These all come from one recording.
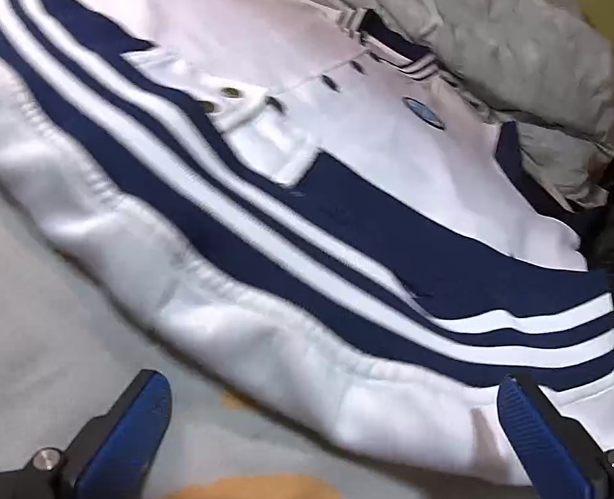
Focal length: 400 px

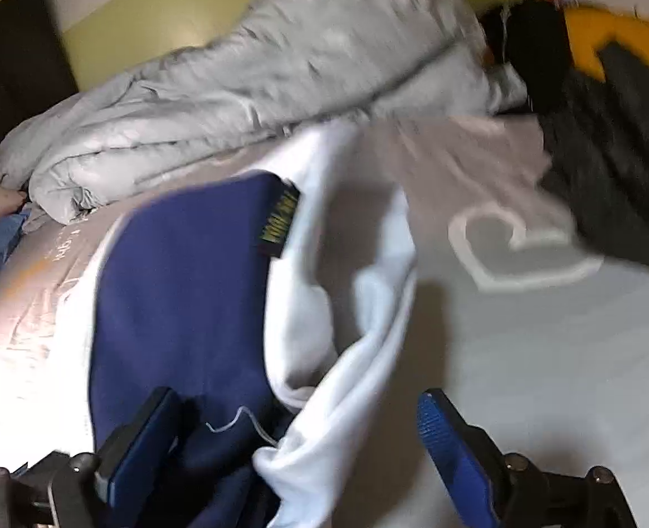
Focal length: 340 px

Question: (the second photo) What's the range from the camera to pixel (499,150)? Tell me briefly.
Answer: Around 389 millimetres.

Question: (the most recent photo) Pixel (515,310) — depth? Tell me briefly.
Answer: Close to 200 millimetres.

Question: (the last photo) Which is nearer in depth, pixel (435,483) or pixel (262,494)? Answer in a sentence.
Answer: Pixel (262,494) is in front.

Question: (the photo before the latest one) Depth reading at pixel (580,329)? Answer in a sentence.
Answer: That's 156 millimetres.

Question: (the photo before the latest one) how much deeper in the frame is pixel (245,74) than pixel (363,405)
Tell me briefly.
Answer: 136 millimetres, approximately.

